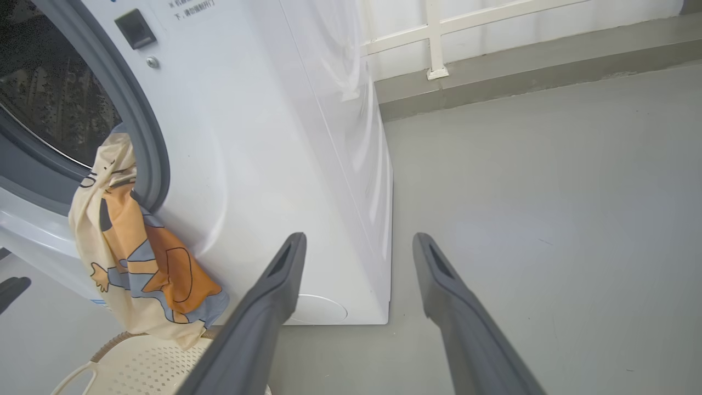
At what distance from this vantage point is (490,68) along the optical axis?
0.820 metres

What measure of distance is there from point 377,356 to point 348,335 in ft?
0.186

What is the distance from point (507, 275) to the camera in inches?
16.54

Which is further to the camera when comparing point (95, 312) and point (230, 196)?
point (95, 312)

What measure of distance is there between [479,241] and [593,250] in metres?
0.166

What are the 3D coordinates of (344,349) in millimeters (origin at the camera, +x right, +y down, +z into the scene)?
(-10, 234, 410)

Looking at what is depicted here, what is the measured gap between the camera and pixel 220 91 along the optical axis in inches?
7.06

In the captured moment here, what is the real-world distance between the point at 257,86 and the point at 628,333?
49.6cm

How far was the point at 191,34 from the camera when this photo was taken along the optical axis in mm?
156

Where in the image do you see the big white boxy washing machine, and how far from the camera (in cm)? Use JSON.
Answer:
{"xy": [263, 136], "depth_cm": 19.8}

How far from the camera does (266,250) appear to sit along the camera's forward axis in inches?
11.74

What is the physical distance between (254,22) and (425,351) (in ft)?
1.378

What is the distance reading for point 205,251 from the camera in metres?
0.315

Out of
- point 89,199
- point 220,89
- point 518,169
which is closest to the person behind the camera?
point 220,89

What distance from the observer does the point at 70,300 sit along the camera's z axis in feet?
2.296

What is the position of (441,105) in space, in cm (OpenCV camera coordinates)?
(28.3, -28.7, 83.2)

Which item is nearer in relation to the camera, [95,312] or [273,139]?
[273,139]

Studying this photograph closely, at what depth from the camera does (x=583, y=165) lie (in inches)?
20.81
